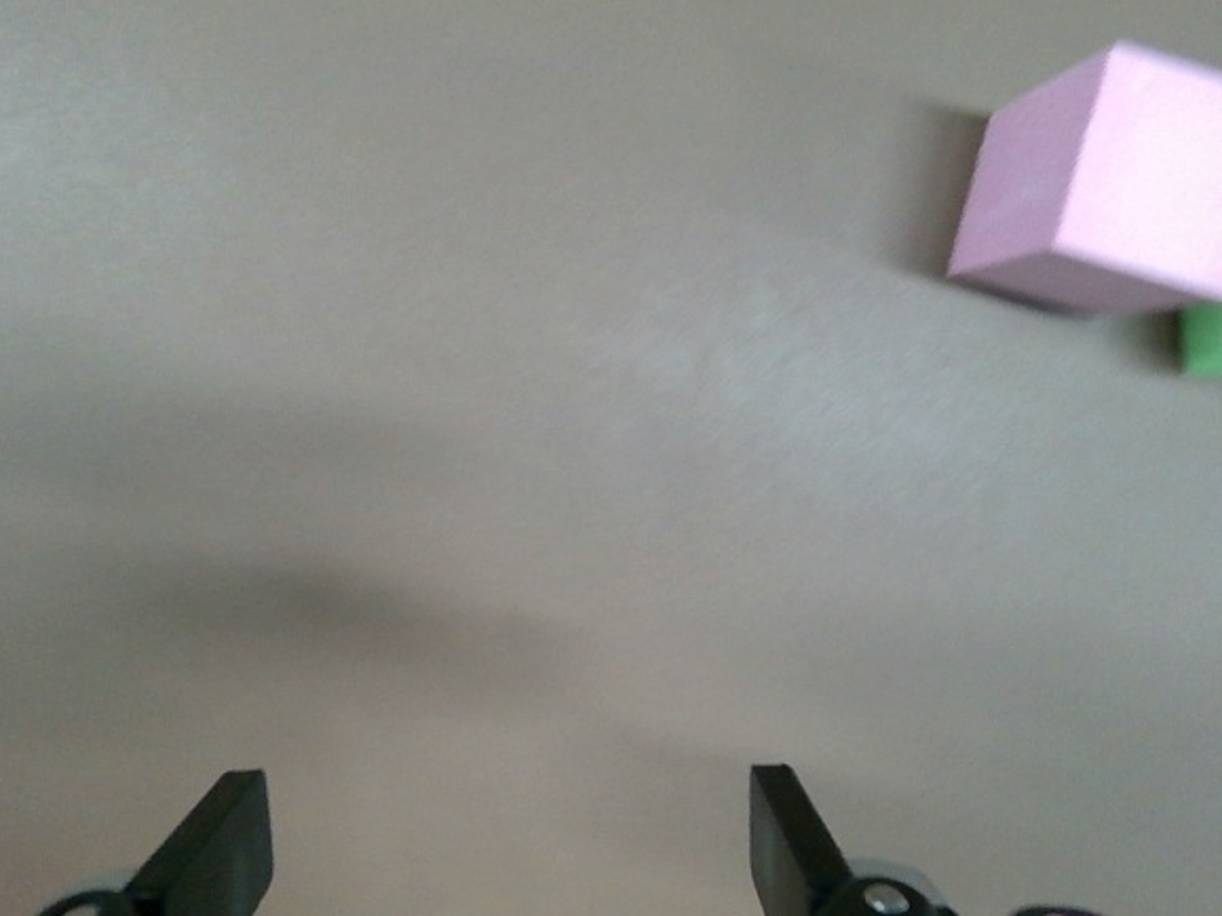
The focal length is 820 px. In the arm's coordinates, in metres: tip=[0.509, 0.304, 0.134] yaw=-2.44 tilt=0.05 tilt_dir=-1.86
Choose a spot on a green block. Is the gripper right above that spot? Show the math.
Green block: pixel (1206, 323)
Spot straight below the gripper: (517, 608)
Gap right in the image ≈ 0.253 m
Gap up in the image ≈ 0.103 m
Image right, in the arm's axes = (cos(yaw), sin(yaw)) = (cos(-2.44), sin(-2.44)) = (-0.764, -0.645)
Image up, in the arm's axes = (-sin(yaw), cos(yaw)) = (0.645, -0.764)
Move = gap right · image right + gap up · image up = 0.253 · (-0.764, -0.645) + 0.103 · (0.645, -0.764) = (-0.127, -0.242) m
Target = tip + move = (0.509, 0.304) + (-0.127, -0.242) = (0.382, 0.062) m
Length of the move = √((-0.127)² + (-0.242)²) = 0.273 m
Lined up (within 0.02 m)? 0.273 ≥ 0.02, so no
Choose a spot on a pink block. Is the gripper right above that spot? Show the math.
Pink block: pixel (1102, 193)
Spot straight below the gripper: (517, 608)
Gap right in the image ≈ 0.176 m
Gap up in the image ≈ 0.137 m
Image right, in the arm's axes = (cos(yaw), sin(yaw)) = (cos(-2.44), sin(-2.44)) = (-0.764, -0.645)
Image up, in the arm's axes = (-sin(yaw), cos(yaw)) = (0.645, -0.764)
Move = gap right · image right + gap up · image up = 0.176 · (-0.764, -0.645) + 0.137 · (0.645, -0.764) = (-0.046, -0.218) m
Target = tip + move = (0.509, 0.304) + (-0.046, -0.218) = (0.463, 0.086) m
Length of the move = √((-0.046)² + (-0.218)²) = 0.223 m
Lined up (within 0.02 m)? 0.223 ≥ 0.02, so no
